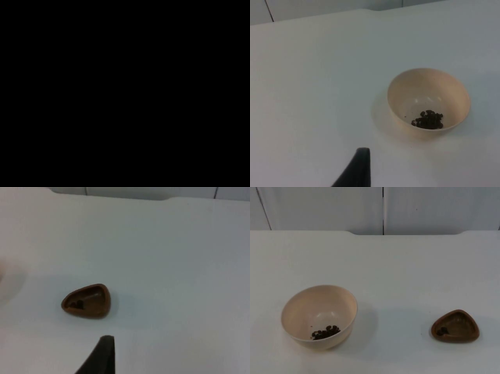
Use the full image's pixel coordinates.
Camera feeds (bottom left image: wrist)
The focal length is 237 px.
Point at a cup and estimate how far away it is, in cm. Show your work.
Location: (86, 301)
Endpoints: (62, 301), (110, 301)
Size in the image = 110 − 62 = 48 px
Actual size ≈ 9.5 cm
Distance from the camera = focal length × actual size / size in the image = 237 × 9.5 / 48 = 46.9 cm
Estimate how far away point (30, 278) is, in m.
0.533
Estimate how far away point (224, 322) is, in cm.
43.5
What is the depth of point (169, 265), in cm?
53.5
